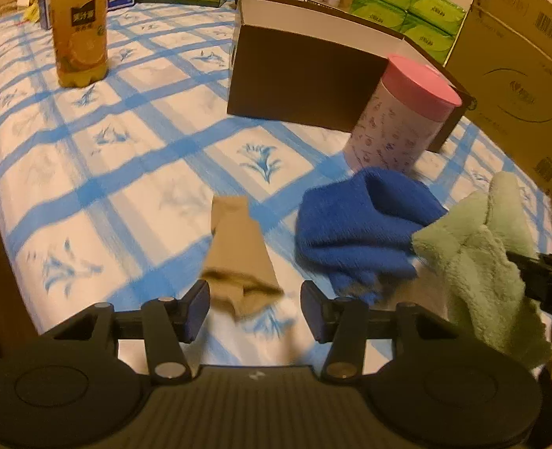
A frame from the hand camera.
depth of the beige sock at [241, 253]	20.5 centimeters
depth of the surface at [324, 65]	28.8 centimeters
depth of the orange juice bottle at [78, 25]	24.9 centimeters
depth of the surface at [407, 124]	26.1 centimeters
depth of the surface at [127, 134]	27.9 centimeters
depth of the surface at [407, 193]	25.0 centimeters
